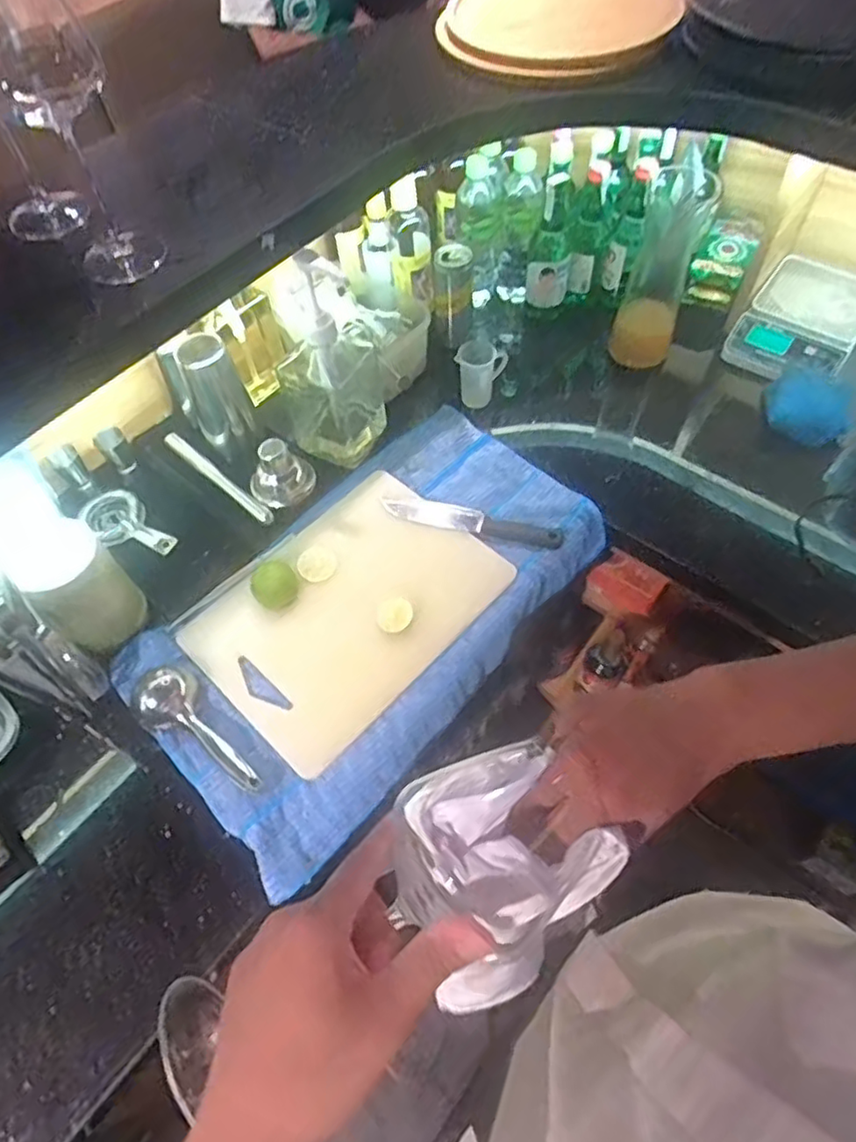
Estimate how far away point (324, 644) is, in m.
0.756
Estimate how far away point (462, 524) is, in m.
0.823
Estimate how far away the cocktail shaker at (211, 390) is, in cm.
85.4
